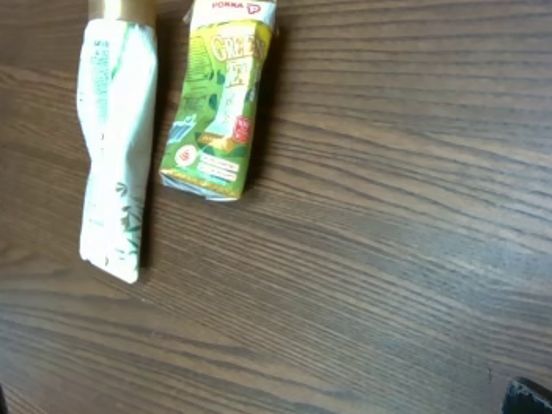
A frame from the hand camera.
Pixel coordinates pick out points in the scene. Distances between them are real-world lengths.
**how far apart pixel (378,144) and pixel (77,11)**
It's about 12.2 inches.

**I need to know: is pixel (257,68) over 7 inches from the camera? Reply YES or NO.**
YES.

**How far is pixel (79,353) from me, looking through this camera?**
Maybe 16.0 inches.

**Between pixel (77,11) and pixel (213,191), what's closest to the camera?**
It looks like pixel (213,191) is nearer.

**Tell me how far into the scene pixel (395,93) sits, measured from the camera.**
Its depth is about 12.7 inches.

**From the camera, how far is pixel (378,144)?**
It's 12.7 inches away.

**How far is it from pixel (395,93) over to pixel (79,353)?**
Estimated: 12.4 inches.

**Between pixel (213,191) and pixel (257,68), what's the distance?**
It comes to 3.2 inches.

